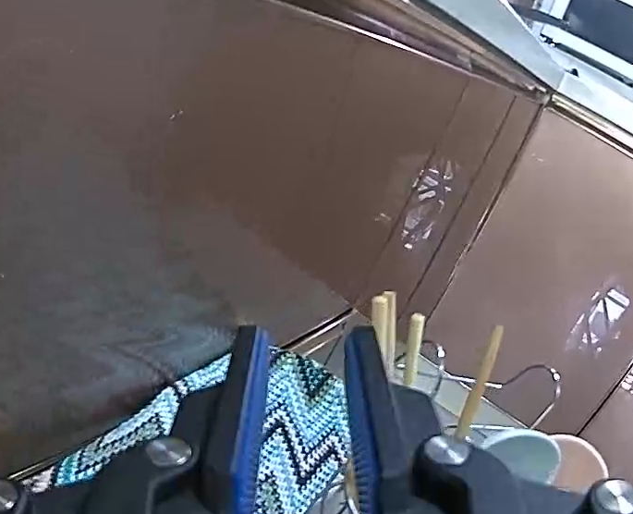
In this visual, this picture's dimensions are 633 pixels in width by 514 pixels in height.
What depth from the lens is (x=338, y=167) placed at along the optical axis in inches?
16.45

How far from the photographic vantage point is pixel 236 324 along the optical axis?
431mm

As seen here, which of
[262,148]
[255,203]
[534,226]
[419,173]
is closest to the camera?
[262,148]

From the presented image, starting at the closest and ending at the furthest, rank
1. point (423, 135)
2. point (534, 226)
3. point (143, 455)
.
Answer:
point (143, 455), point (423, 135), point (534, 226)

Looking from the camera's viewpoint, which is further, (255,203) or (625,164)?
(625,164)

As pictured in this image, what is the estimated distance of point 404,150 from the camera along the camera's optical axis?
51.5 cm

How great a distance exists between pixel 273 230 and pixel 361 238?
0.185 metres

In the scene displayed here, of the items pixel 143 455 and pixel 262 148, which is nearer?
pixel 143 455

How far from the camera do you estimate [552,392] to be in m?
1.171

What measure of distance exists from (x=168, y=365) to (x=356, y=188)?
210 millimetres

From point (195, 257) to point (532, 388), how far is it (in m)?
1.073

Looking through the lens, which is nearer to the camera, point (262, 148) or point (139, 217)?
point (139, 217)

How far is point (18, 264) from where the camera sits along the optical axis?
21.2cm

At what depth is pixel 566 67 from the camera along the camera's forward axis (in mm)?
1474

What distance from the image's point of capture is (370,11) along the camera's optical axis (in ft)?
1.051

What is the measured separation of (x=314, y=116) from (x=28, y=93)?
0.201 metres

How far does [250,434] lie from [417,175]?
0.527 meters

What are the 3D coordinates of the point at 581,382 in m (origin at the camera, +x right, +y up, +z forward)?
(0.581, -0.288, 1.131)

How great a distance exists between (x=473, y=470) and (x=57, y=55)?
0.583 feet

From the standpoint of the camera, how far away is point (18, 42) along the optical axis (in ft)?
0.512

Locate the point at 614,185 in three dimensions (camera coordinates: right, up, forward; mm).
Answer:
(602, 131, 1024)

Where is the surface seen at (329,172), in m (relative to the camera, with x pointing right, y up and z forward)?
(0.009, 0.061, 0.409)

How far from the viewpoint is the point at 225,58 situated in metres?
0.246
